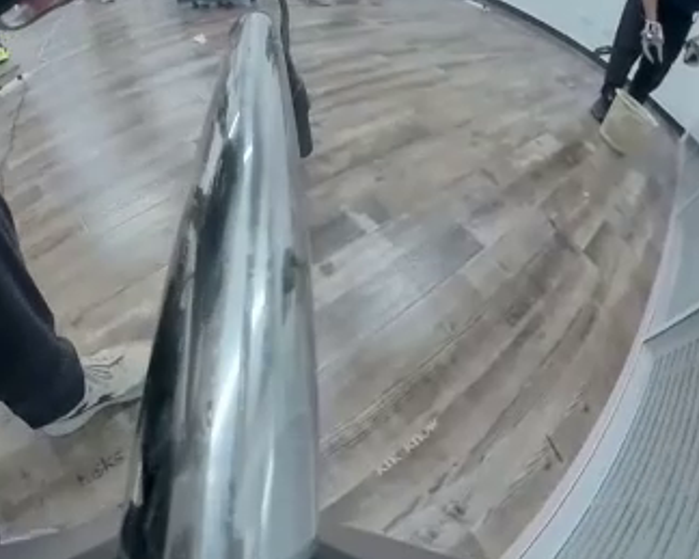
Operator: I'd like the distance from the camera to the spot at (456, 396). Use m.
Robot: 0.638 m.
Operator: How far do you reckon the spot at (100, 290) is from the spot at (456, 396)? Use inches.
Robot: 30.6 in.
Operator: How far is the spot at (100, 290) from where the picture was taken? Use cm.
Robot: 58.2 cm.
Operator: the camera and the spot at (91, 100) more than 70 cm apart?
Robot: Yes.
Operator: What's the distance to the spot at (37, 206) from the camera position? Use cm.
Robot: 68.4 cm.
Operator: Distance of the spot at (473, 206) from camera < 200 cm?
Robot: Yes.
